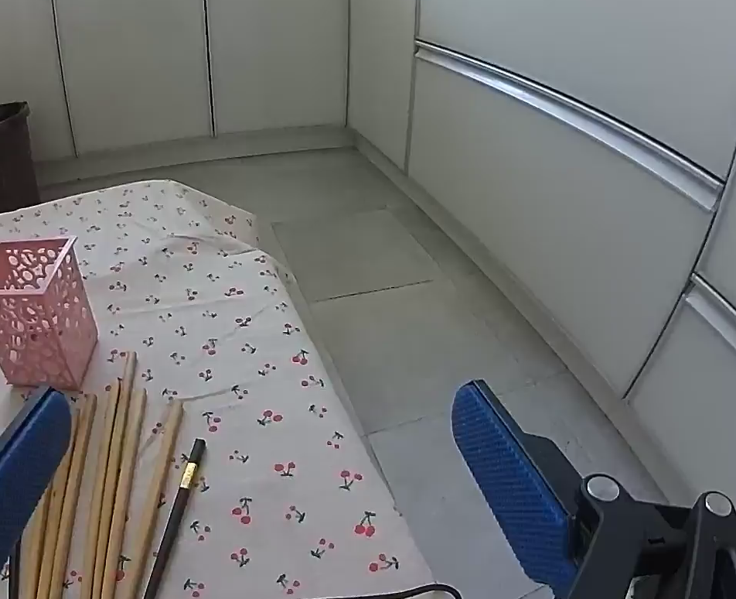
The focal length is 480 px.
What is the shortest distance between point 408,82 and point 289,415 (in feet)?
2.918

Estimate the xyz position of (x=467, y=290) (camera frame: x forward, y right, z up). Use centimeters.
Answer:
(93.7, 19.9, 1.5)

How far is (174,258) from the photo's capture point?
0.473 m

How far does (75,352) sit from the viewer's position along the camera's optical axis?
0.320 meters

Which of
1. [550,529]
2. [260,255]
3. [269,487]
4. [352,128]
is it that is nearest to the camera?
[550,529]

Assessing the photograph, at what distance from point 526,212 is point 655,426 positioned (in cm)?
39.9

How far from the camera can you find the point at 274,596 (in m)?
0.231

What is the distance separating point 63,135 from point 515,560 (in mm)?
1390

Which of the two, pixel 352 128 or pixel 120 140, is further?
pixel 352 128

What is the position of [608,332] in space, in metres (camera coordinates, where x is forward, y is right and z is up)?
(0.633, 0.354, -0.053)

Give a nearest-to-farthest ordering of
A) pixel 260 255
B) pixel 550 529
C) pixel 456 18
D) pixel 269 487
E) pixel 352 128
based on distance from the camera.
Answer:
pixel 550 529, pixel 269 487, pixel 260 255, pixel 456 18, pixel 352 128

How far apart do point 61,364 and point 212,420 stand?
0.125m

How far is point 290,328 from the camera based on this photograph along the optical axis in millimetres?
414

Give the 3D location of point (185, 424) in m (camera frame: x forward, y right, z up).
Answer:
(0.320, -0.129, -0.093)

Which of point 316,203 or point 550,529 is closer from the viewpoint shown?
point 550,529

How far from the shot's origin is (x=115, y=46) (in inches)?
38.46

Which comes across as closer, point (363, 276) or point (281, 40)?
point (363, 276)

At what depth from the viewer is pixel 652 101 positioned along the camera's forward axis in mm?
472

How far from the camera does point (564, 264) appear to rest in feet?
2.296

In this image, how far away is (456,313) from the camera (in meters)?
0.877

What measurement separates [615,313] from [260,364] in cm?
50.0

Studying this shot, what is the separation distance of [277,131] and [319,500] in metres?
1.237

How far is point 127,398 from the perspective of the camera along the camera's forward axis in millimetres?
321
